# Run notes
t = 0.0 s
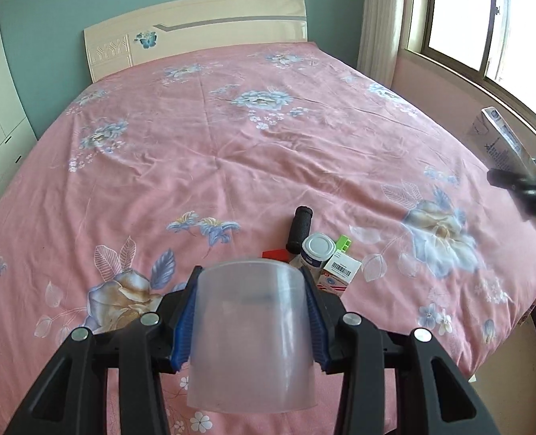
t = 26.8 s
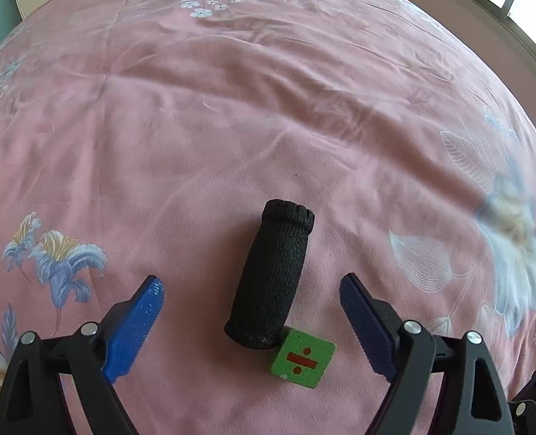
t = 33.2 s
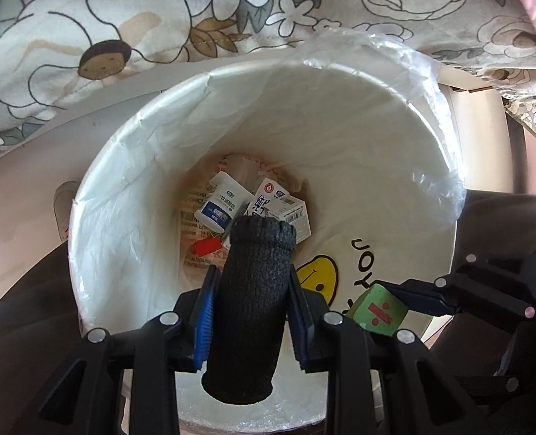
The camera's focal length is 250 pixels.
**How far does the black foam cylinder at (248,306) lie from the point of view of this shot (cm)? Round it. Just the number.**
9

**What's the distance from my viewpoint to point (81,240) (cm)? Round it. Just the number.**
8

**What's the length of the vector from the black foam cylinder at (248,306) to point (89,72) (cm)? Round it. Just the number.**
12

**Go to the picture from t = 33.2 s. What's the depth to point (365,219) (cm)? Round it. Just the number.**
24

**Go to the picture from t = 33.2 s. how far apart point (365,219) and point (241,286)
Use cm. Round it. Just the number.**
19

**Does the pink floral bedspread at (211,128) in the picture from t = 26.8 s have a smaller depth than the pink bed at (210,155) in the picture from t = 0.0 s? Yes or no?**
Yes.

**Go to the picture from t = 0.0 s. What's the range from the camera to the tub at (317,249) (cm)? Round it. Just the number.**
35

